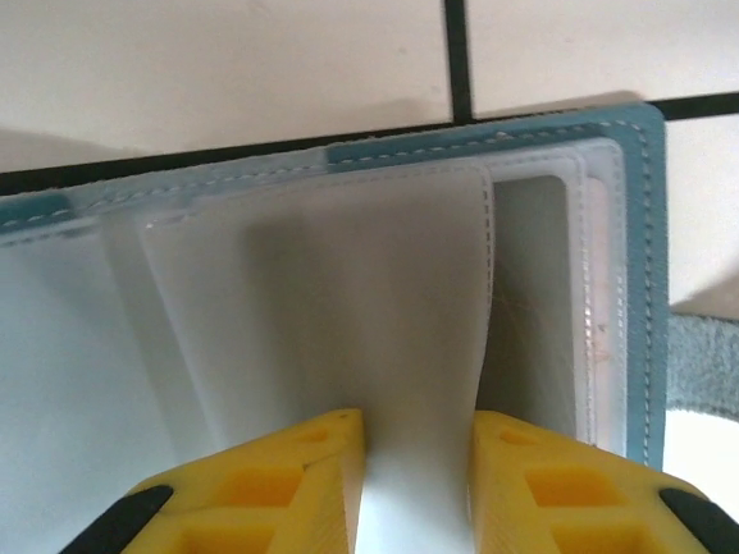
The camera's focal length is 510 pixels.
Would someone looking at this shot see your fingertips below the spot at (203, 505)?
no

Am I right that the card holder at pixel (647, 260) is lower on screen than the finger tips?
no

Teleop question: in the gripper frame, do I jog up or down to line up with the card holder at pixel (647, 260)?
up

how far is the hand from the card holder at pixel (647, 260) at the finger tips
5.3 centimetres

